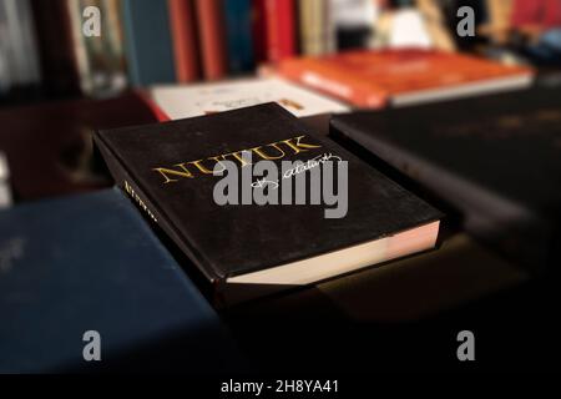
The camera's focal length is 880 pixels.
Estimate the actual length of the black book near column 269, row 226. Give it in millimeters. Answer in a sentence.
In the real world, the longest dimension of the black book near column 269, row 226 is about 204 mm.

